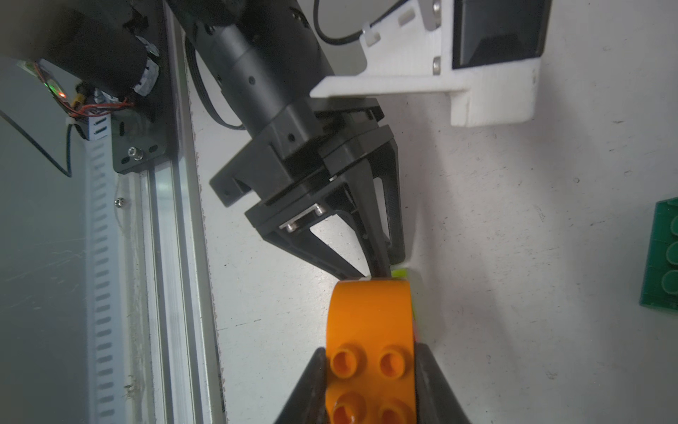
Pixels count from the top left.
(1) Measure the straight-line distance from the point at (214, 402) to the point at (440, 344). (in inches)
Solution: My estimate is 7.4in.
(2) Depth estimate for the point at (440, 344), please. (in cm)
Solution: The depth is 16.4cm.
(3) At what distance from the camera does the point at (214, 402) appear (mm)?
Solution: Looks like 195mm.
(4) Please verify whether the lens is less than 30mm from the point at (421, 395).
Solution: No
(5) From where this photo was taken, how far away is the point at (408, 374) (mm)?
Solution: 79mm, roughly.
